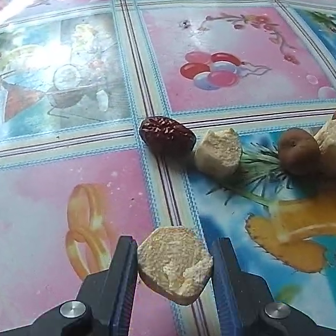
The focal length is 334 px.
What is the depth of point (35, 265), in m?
0.15
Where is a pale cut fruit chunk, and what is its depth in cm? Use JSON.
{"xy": [174, 269], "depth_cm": 11.1}
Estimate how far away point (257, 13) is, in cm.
27.7
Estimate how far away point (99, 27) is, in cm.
24.8
